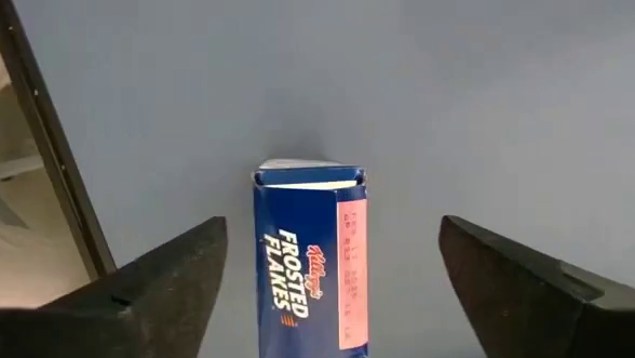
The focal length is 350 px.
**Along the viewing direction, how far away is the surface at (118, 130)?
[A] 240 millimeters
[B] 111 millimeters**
[A] 240 millimeters

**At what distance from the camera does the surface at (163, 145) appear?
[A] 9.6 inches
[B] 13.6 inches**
[A] 9.6 inches

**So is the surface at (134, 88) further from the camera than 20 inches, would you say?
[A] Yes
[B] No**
[B] No

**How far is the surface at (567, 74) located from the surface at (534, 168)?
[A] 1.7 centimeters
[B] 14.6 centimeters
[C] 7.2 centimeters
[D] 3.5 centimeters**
[C] 7.2 centimeters

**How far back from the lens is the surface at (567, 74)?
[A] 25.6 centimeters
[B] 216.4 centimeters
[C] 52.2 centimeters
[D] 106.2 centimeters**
[A] 25.6 centimeters

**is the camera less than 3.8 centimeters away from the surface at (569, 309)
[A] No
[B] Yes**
[A] No

